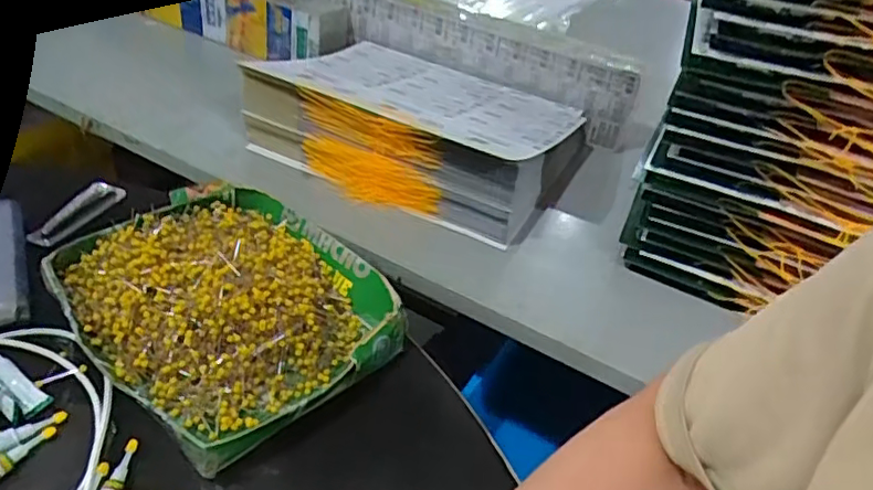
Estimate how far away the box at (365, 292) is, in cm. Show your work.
Endpoints: (116, 388), (341, 243)
Physical span ≈ 23.1 cm
Apparent span = √((341 − 116)² + (388 − 243)²) = 268 px
Focal length ≈ 650 px
Depth = focal length × physical span / apparent span = 650 × 23.1 / 268 = 56.0 cm
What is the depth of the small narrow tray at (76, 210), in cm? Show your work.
Endpoints: (31, 244), (115, 186)
Physical span ≈ 10.3 cm
Apparent span = √((115 − 31)² + (244 − 186)²) = 102 px
Depth = focal length × physical span / apparent span = 650 × 10.3 / 102 = 65.6 cm
